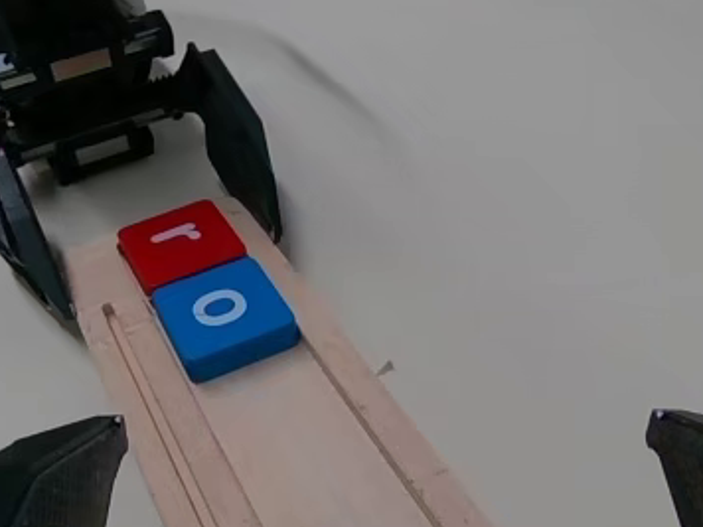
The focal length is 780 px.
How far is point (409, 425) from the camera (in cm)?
19.0
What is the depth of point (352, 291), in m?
0.233
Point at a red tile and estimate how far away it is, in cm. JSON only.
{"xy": [188, 239], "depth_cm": 23.2}
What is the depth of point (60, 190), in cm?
27.9
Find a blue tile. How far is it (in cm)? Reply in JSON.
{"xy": [228, 318], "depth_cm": 20.8}
